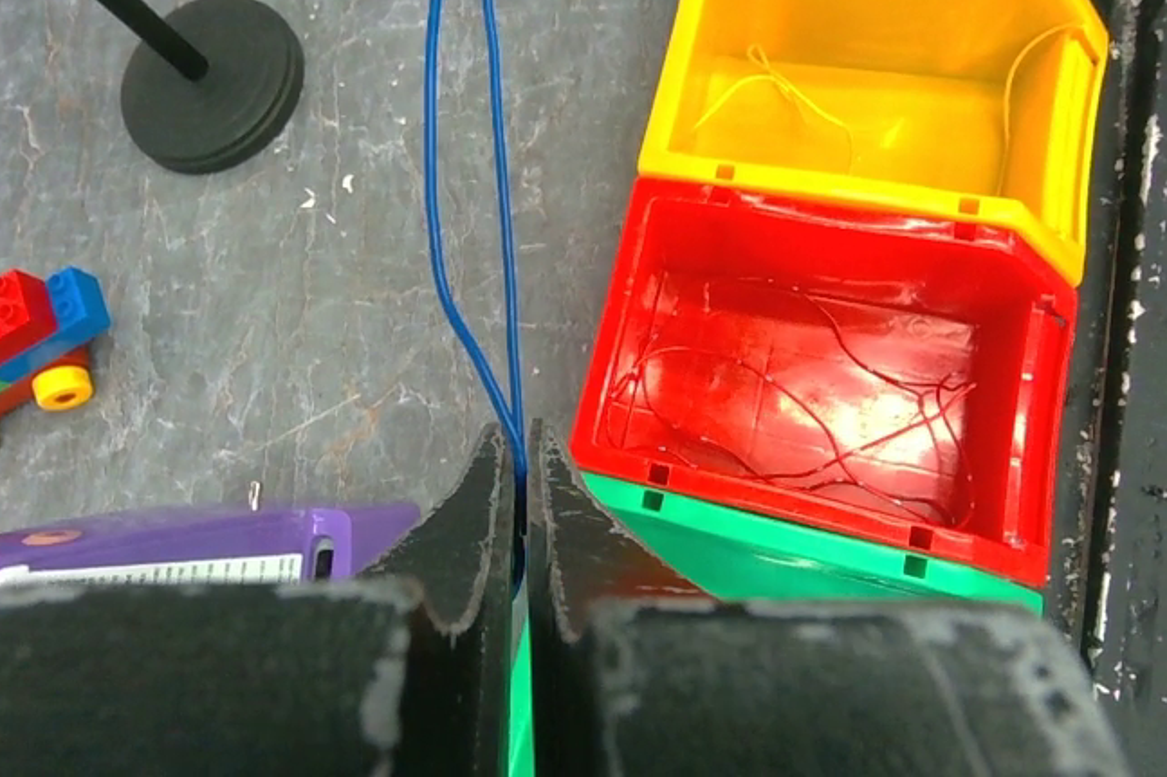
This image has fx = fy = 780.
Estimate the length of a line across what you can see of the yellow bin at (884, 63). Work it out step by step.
True size ≈ 18.1 cm
Edges: (676, 17), (1096, 123)
Size in pixels = √((1096 − 676)² + (123 − 17)²) = 433 px
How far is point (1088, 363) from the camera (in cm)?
33.6
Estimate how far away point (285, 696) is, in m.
0.031
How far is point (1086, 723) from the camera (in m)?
0.031
